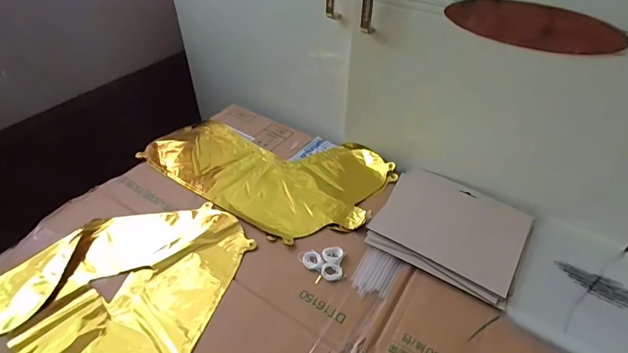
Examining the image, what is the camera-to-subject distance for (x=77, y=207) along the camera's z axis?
1.911 feet

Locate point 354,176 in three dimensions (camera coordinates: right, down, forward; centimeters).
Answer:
(7.0, 0.0, 66.1)

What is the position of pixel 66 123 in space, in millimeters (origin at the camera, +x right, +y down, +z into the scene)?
(-585, -125, 909)

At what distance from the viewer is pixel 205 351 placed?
0.435 meters

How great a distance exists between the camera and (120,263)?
51.3 centimetres

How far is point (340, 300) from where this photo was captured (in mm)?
484

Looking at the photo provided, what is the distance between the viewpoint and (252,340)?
1.459 ft

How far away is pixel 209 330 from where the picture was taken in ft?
1.484

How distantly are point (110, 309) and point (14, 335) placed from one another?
104 mm

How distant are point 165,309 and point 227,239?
0.118 meters

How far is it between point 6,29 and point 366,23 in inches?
27.47

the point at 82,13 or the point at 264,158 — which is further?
the point at 82,13

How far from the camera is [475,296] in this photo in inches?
19.24

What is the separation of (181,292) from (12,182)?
0.638 m

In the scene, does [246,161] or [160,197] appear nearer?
[160,197]

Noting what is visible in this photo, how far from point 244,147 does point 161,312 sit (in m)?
0.332

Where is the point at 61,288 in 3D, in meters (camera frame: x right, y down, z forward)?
(-0.325, 0.145, 0.495)

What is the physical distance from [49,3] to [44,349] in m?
0.706

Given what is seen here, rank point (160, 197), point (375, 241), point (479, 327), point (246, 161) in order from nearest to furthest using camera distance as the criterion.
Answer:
point (479, 327), point (375, 241), point (160, 197), point (246, 161)

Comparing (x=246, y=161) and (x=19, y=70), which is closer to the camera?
(x=246, y=161)

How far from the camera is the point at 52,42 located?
34.01 inches

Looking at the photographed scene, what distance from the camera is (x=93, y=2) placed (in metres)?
0.890

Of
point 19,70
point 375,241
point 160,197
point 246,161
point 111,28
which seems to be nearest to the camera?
point 375,241
